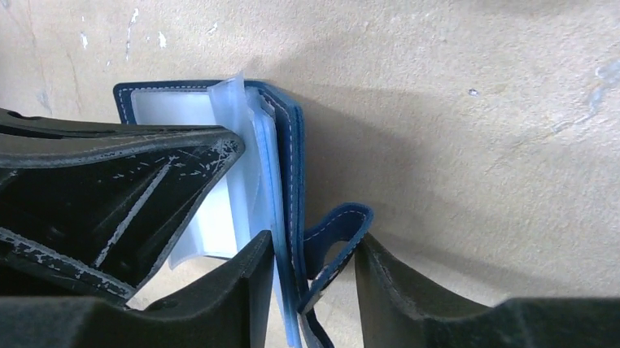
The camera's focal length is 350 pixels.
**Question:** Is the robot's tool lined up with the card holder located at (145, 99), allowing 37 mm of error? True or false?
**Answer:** false

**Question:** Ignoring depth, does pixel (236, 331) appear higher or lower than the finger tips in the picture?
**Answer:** lower

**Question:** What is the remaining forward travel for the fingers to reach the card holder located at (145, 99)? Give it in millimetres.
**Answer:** 67

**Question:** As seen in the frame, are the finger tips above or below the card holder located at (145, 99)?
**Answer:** below

